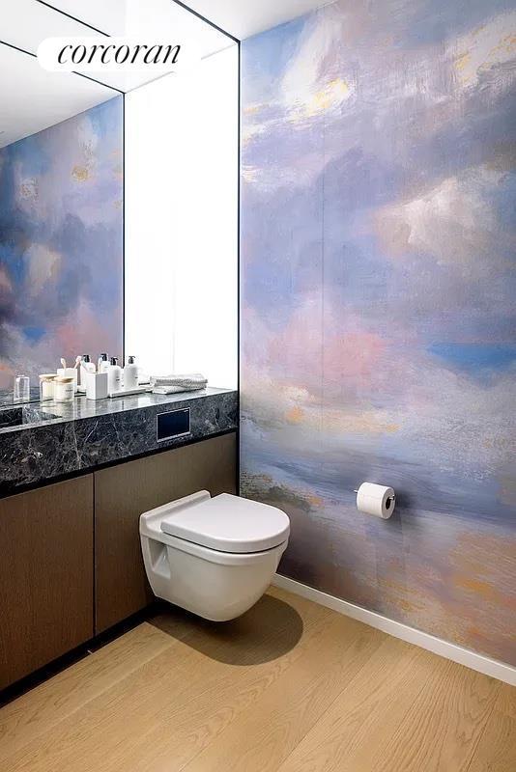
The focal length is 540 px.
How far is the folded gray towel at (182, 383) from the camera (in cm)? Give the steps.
Edge pixels: (151, 386), (207, 381)
Physical size ≈ 25.9 cm
Size in pixels = √((207 - 151)² + (386 - 381)²) = 56 px
Distance = focal length · physical size / size in pixels = 540 · 25.9 / 56 = 249.8 cm
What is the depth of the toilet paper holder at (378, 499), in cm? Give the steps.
Edge pixels: (355, 501), (395, 501)
Physical size ≈ 14.8 cm
Size in pixels = 395 - 355 = 40 px
Distance = focal length · physical size / size in pixels = 540 · 14.8 / 40 = 199.8 cm
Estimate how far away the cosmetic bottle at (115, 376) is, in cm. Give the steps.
Edge pixels: (113, 356), (113, 394)
Physical size ≈ 16.3 cm
Size in pixels = 394 - 356 = 38 px
Distance = focal length · physical size / size in pixels = 540 · 16.3 / 38 = 231.6 cm
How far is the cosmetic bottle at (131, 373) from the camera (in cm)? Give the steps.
Edge pixels: (130, 355), (130, 389)
Physical size ≈ 15.2 cm
Size in pixels = 389 - 355 = 34 px
Distance = focal length · physical size / size in pixels = 540 · 15.2 / 34 = 241.4 cm
